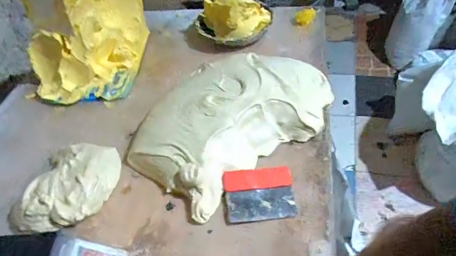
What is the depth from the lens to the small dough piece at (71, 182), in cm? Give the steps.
Edge pixels: (106, 146), (34, 232)
Physical span parallel to the image plane ≈ 24.0 cm
Span in the image = √((106 − 34)² + (232 − 146)²) = 112 px
Focal length ≈ 360 px
Depth = focal length × physical span / span in the image = 360 × 24.0 / 112 = 77.1 cm
